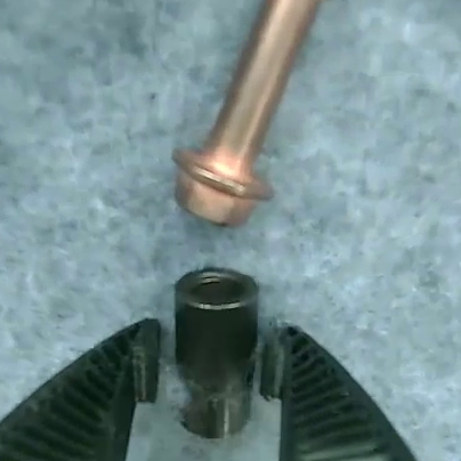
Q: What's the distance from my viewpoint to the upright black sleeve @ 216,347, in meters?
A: about 0.11 meters
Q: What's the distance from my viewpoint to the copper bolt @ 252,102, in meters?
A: about 0.09 meters
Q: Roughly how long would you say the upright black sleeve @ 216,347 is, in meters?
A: about 0.04 meters
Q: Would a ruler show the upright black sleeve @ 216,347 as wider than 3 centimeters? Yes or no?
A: no
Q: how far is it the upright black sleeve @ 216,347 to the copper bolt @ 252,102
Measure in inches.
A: about 2 inches
